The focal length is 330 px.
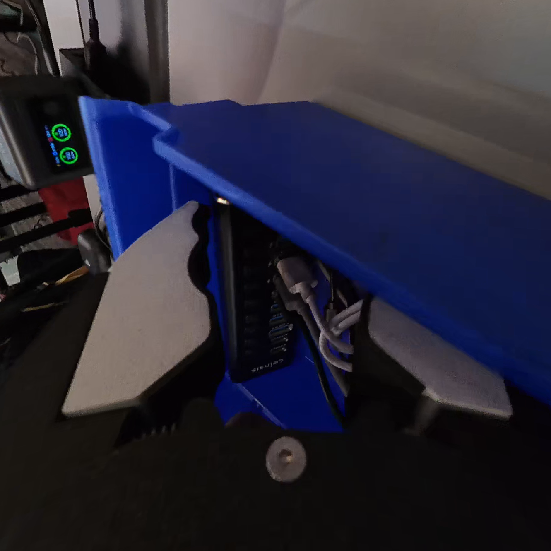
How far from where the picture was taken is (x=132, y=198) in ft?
0.41

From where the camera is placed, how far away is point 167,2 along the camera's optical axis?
183mm

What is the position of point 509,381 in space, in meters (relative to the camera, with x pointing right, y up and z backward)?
(0.044, -0.019, -0.064)

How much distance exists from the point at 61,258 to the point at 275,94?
1137 millimetres

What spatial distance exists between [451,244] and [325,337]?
0.08 meters

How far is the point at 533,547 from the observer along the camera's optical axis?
4.5 cm

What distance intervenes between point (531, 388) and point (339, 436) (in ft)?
0.10

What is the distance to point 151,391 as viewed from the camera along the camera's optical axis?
0.219 ft

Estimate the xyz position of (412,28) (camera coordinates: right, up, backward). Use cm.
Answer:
(5.3, 9.5, -11.2)

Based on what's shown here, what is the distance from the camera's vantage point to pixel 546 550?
0.04m

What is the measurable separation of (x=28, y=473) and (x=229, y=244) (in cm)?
9.9

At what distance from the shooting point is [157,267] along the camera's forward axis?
0.09 metres

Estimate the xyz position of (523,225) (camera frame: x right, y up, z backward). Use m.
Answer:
(0.071, 0.015, -0.090)

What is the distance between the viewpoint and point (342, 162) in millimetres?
97

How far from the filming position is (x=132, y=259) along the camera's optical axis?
9.6 centimetres

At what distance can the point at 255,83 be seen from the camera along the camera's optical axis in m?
0.17

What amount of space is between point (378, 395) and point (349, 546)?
31mm

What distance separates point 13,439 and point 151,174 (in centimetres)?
8.8
